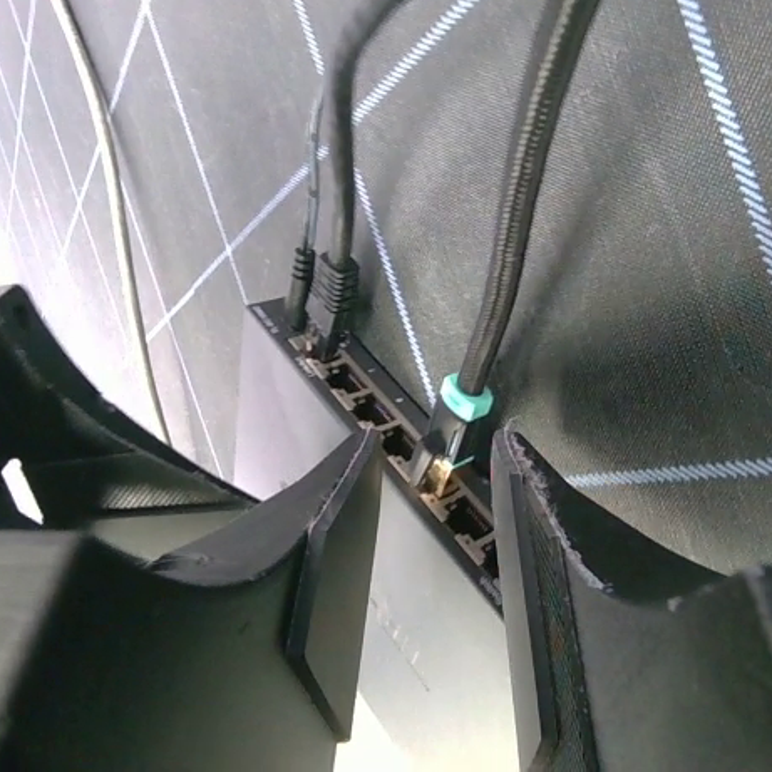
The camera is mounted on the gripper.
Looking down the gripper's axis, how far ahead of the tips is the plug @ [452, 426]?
9mm forward.
